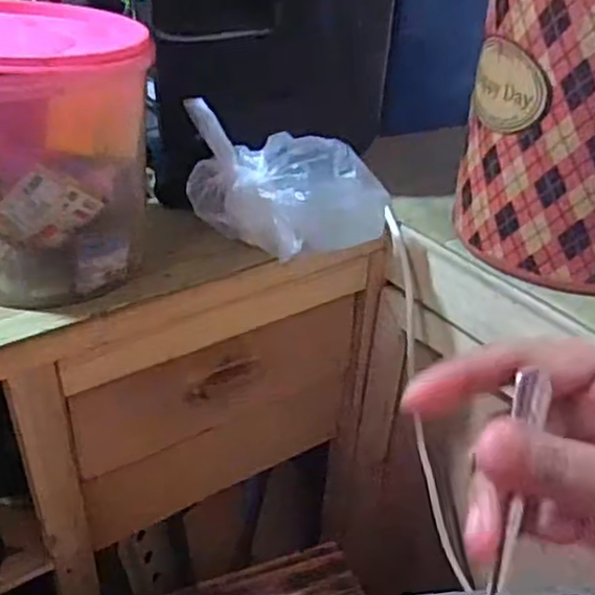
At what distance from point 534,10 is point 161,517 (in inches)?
30.64

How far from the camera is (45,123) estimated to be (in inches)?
25.10

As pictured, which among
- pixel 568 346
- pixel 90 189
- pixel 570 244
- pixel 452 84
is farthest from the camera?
pixel 452 84

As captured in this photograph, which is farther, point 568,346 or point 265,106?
point 265,106

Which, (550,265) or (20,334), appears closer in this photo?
(20,334)

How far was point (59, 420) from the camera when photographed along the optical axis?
0.749m

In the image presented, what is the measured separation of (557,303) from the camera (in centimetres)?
76.0

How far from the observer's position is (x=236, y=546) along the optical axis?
1.130 m

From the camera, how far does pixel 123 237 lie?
0.744 m

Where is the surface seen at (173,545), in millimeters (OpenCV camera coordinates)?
(-195, 390, 1082)

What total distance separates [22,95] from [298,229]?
304 millimetres

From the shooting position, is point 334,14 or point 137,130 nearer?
point 137,130

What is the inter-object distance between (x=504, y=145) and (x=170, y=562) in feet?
2.515

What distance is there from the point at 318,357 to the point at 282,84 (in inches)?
14.73

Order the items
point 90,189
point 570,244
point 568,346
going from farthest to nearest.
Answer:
point 570,244 > point 90,189 > point 568,346

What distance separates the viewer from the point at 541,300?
773mm

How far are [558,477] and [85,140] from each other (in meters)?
0.573

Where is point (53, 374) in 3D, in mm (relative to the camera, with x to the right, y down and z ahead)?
(-254, 80, 722)

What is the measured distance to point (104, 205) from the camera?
704 millimetres

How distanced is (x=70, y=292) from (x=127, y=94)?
0.207 meters

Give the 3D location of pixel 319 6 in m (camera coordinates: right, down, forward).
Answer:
(0.023, -0.330, 0.852)

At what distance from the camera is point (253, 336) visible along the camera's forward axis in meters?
1.010

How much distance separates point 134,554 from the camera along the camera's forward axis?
1.004m
